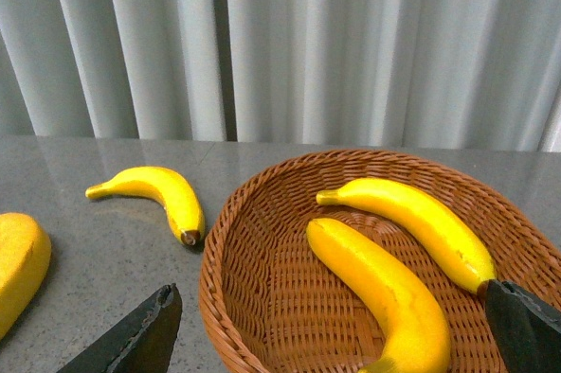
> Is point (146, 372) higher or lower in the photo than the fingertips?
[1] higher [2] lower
2
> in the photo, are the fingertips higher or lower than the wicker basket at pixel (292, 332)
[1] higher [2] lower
1
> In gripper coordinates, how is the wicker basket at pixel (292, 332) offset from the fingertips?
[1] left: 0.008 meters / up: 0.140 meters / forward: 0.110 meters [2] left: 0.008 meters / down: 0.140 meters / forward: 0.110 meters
2
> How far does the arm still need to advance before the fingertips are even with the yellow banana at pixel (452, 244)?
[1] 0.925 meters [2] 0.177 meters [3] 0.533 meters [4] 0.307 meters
2
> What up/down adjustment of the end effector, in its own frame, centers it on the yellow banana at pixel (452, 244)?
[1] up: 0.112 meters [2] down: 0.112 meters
2
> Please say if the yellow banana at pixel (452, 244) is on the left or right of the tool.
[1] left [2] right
2
